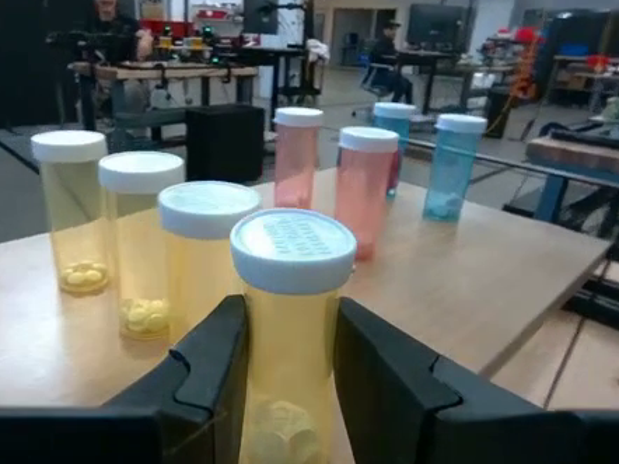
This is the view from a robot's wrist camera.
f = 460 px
**Question:** From the camera's view, which side of the pink bottle located at [369, 145] should you push, left or right, to slide it away from the yellow pill bottle located at [137, 173]?
[A] left
[B] right
**Answer:** [A] left

**Question:** After a horizontal flip of the image, would the yellow pill bottle located at [137, 173] sit on the left side of the pink bottle located at [369, 145]?
[A] no
[B] yes
**Answer:** [A] no

**Question:** If a horizontal line sweeps up the photo from its bottom edge, which would it touch first, the white cap located at [294, 246] or the yellow pill bottle located at [137, 173]?
[A] the yellow pill bottle
[B] the white cap
**Answer:** [B] the white cap

**Question:** Which wording, closer to or farther from, turns 'the white cap located at [294, 246] is ___ the lens than the pink bottle located at [369, 145]' into a correct statement?
[A] closer to
[B] farther from
**Answer:** [A] closer to

